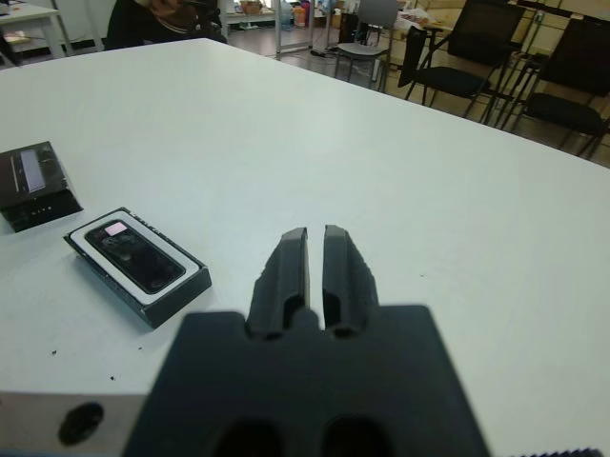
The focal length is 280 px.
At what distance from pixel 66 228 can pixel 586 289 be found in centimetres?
46.6

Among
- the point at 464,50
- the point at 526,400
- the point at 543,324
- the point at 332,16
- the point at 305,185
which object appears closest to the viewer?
the point at 526,400

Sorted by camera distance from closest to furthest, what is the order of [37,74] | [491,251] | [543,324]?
[543,324]
[491,251]
[37,74]

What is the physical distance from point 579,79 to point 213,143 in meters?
2.250

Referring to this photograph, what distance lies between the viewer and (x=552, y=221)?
323 millimetres

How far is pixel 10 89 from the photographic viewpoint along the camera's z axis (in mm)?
450

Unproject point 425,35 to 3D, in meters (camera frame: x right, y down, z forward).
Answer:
(0.727, -1.371, 1.839)

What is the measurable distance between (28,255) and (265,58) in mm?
655

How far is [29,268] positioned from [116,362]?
0.386 feet

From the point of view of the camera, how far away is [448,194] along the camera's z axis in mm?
339

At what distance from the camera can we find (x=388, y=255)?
25.7 cm

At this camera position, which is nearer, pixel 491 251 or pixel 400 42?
pixel 491 251

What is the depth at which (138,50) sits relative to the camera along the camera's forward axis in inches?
25.31

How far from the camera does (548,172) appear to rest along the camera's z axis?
40.6cm

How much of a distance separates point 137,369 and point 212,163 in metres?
0.242

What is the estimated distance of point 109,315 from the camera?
18.8 centimetres

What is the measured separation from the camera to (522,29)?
71.30 inches

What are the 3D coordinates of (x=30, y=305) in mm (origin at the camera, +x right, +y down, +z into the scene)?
(-192, 41, 187)

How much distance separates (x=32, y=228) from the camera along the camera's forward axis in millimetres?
238

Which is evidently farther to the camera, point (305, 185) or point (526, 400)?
point (305, 185)

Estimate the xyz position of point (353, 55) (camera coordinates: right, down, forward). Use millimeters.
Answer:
(267, -1314, 1961)

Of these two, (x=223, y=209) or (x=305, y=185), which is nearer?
(x=223, y=209)

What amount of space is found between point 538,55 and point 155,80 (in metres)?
2.190
